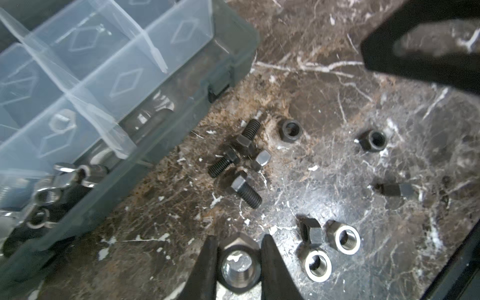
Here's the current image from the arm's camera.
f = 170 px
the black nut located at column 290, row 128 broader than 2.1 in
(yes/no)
no

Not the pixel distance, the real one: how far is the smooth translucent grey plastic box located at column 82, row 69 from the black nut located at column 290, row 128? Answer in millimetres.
229 mm

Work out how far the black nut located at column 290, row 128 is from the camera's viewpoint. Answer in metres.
0.18 m

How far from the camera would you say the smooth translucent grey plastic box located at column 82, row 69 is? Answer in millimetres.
178 mm

